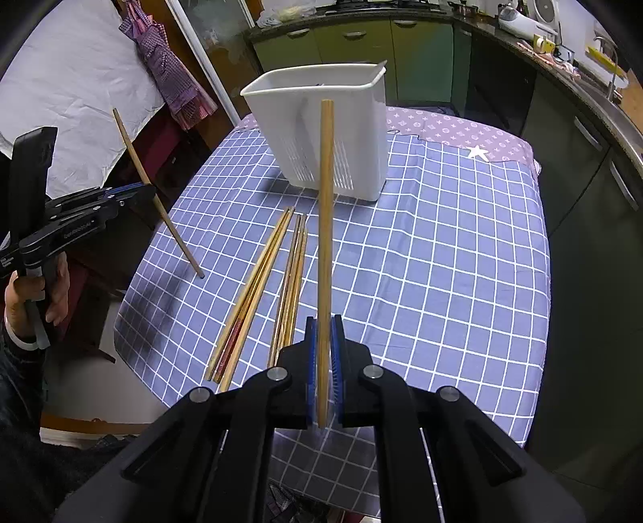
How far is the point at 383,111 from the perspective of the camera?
20.5 centimetres

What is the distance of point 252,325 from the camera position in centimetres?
26.4

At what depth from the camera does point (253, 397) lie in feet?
0.22

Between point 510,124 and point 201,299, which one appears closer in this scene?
point 201,299

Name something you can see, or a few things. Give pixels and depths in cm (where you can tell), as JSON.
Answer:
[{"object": "holder", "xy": [295, 127], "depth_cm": 22.9}, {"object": "table", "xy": [442, 262], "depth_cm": 24.5}, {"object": "lighter chopstick", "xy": [325, 209]}, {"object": "checked garment", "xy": [168, 72]}, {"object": "purple patterned cloth", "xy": [449, 128], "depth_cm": 33.3}]

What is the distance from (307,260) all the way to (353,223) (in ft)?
0.23

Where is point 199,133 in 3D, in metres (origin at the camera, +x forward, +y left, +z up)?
(1.222, 0.727, 0.802)

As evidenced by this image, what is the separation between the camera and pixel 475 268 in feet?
0.76

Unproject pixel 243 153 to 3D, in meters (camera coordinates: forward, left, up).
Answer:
(0.416, 0.142, 0.210)

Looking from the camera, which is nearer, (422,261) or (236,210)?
(422,261)

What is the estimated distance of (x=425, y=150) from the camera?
12.56 inches

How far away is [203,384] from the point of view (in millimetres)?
245

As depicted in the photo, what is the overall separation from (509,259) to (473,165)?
154 millimetres

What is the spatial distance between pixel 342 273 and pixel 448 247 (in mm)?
124

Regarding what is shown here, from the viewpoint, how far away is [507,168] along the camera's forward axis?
0.28 metres

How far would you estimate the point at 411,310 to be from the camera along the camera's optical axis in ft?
0.76

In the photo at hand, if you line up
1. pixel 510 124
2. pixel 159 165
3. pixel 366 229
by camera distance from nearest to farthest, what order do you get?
pixel 366 229, pixel 510 124, pixel 159 165

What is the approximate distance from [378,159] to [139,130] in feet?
3.92
